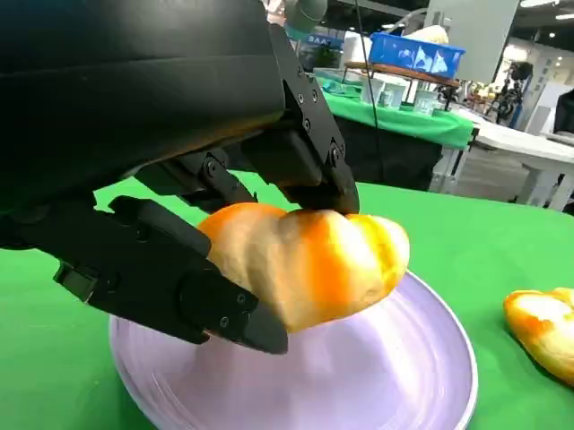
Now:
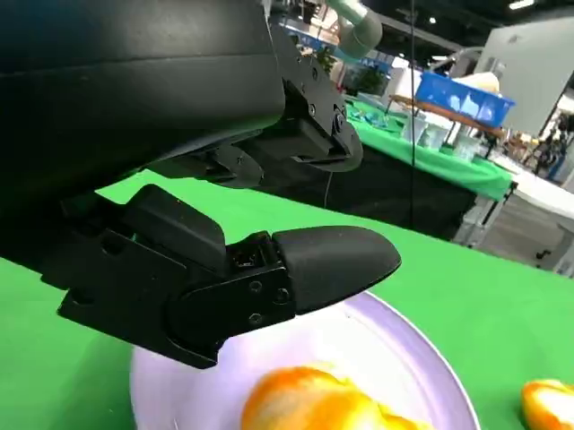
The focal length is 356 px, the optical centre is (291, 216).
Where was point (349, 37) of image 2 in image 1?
[294, 9]
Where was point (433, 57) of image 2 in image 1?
[383, 26]
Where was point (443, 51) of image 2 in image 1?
[391, 18]
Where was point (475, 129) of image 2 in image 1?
[432, 85]
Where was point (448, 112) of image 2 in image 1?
[403, 69]
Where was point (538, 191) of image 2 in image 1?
[500, 135]
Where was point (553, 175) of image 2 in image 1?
[513, 124]
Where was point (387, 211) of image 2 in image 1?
[359, 177]
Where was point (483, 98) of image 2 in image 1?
[435, 51]
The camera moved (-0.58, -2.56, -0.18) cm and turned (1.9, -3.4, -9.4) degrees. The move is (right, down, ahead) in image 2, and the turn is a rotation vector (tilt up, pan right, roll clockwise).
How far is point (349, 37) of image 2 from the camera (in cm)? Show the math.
In image 1: (294, 9)
Lens distortion: small
Corrected for the turn = (294, 9) rotated by (-1.9, 3.4, 9.4) degrees = (347, 28)
Shift in y = 28 - 37 = -9 px, too small to triangulate
Depth ~ 139.5 cm
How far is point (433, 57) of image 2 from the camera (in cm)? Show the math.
In image 1: (383, 26)
Lens distortion: small
Corrected for the turn = (383, 26) rotated by (-1.9, 3.4, 9.4) degrees = (433, 57)
Shift in x = 433 - 433 = 0 px, too small to triangulate
Depth ~ 550.9 cm
